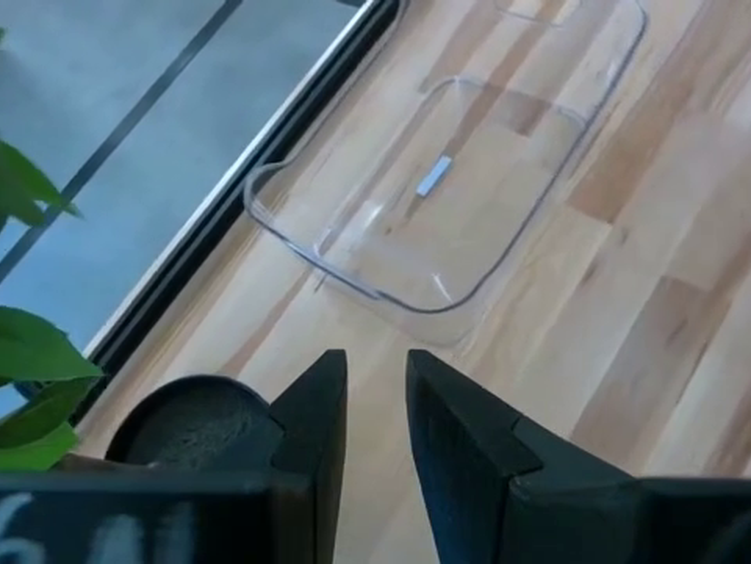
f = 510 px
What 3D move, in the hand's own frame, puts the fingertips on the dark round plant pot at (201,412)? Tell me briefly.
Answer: Approximately 3.6 inches left, 4.8 inches down and 6.5 inches forward.
